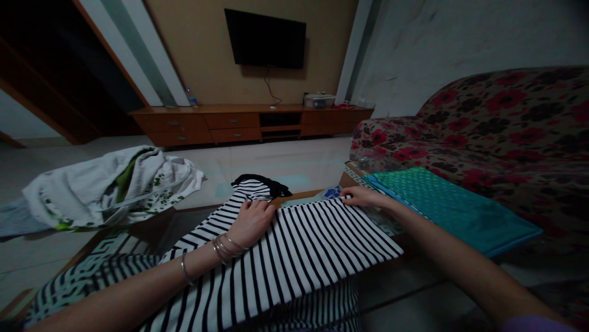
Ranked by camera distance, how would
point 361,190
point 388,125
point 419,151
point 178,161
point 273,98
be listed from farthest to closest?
1. point 273,98
2. point 388,125
3. point 419,151
4. point 178,161
5. point 361,190

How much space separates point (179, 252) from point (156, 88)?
1935mm

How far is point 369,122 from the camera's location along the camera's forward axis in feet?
3.349

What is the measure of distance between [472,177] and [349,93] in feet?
6.737

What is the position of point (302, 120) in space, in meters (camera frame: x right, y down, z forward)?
(0.071, -0.777, 1.685)

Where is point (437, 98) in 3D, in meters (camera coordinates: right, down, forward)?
(1.046, -0.711, 1.065)

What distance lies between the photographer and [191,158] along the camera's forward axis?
1868 millimetres

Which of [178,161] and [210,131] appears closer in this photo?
[178,161]

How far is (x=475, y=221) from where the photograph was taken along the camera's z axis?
351 millimetres

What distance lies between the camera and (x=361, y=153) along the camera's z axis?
3.771ft

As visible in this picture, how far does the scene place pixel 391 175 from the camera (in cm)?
51.5

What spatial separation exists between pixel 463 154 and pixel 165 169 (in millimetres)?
1366

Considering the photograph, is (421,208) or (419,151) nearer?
(421,208)

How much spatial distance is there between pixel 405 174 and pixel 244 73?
77.29 inches

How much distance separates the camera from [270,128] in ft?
5.385

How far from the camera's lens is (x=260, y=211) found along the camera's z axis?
1.041 feet

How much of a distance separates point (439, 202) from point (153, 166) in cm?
80.2

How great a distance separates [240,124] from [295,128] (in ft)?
2.027

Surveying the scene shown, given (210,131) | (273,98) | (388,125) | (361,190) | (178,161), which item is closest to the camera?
(361,190)

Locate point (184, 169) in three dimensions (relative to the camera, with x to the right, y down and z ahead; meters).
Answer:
(-0.356, -0.007, 0.456)

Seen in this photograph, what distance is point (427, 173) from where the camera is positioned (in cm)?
51.4

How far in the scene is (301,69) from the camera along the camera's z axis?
172.5 centimetres
